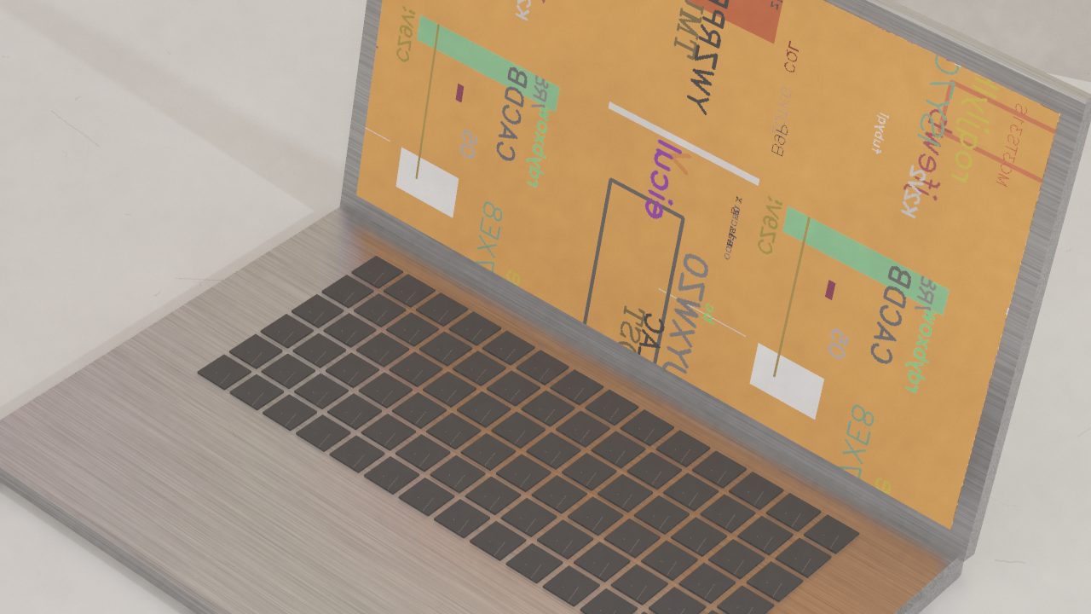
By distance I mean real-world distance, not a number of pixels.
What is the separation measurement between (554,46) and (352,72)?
0.238 meters

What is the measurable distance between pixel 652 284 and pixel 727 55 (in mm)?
116

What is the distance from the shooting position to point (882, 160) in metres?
1.240

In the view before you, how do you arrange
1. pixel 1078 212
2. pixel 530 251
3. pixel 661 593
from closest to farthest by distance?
pixel 661 593
pixel 530 251
pixel 1078 212

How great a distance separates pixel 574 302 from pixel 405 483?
12.5 cm

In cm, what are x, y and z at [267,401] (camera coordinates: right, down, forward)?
(-11.6, 3.9, 133.2)

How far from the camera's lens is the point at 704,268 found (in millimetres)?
1317

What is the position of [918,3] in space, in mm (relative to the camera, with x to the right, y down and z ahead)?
(310, -252, 2665)

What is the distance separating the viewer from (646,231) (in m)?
1.331

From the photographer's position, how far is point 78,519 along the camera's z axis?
127.3cm

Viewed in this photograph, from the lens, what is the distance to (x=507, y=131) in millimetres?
1362

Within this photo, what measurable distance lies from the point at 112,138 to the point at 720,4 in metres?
0.357

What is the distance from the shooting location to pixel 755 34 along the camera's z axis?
4.131 feet

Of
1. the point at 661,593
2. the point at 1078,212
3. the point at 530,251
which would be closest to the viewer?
the point at 661,593

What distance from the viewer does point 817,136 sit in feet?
4.121

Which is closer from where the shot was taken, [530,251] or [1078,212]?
[530,251]

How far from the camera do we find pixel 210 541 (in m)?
1.264

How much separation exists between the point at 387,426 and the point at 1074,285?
33.2cm

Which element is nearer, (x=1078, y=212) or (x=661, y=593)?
(x=661, y=593)

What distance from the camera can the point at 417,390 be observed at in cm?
134.3

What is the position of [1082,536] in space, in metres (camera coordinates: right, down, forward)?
(0.220, 0.094, 1.311)

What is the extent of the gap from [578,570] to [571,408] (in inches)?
3.84
